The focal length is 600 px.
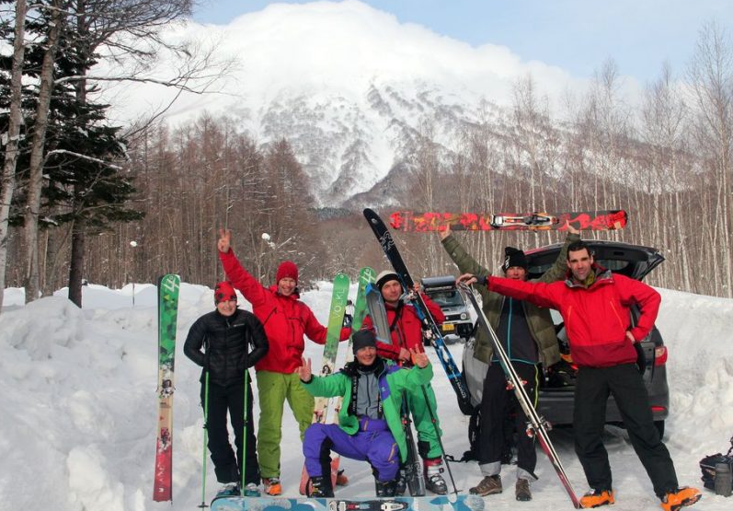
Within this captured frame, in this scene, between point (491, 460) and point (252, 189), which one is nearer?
point (491, 460)

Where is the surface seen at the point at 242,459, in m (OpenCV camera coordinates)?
(-1.06, 1.74, 5.10)

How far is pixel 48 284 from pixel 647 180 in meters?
33.0

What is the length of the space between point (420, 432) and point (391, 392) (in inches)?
18.2

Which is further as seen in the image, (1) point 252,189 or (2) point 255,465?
(1) point 252,189

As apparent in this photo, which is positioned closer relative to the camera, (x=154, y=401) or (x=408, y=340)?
(x=408, y=340)

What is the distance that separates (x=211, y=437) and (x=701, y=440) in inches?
181

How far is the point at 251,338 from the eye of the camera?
204 inches

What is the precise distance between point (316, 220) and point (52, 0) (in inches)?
1963

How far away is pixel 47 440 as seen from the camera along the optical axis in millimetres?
4874

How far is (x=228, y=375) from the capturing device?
5039mm

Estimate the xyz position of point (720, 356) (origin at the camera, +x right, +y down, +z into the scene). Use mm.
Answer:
(5031, 1438, 8524)

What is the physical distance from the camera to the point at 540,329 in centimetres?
533

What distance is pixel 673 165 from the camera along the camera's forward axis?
3412 centimetres

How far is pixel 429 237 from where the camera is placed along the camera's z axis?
45.0m

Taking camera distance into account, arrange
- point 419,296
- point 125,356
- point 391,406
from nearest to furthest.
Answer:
point 391,406, point 419,296, point 125,356

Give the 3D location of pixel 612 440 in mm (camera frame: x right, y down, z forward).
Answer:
(2685, 2021, 6559)

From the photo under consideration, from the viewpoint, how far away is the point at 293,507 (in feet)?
14.8

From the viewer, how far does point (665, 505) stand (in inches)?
167

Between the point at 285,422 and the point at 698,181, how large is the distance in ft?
114

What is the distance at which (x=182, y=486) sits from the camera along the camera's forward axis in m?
5.35

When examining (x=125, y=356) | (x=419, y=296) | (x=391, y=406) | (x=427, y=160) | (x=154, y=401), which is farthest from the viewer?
(x=427, y=160)

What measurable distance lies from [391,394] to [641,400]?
1899 millimetres
